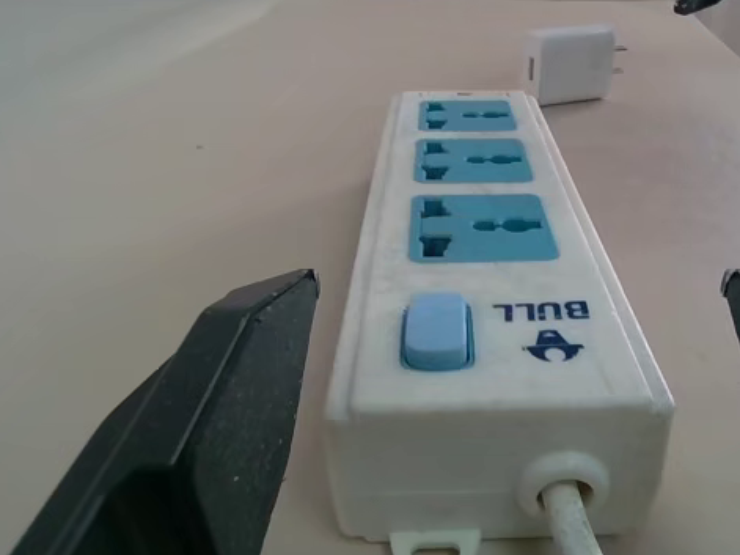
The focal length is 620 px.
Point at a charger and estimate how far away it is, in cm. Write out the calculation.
Position in the image: (571, 58)
Opposite edges: (524, 68), (613, 61)
Size in the image = sqrt((613 - 524)**2 + (68 - 61)**2) = 89 px
Physical size ~ 5.0 cm
Depth = focal length * physical size / size in the image = 620 * 5.0 / 89 = 34.8 cm
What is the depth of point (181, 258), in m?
0.198
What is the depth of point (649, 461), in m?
0.106
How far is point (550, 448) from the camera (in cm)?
10.3
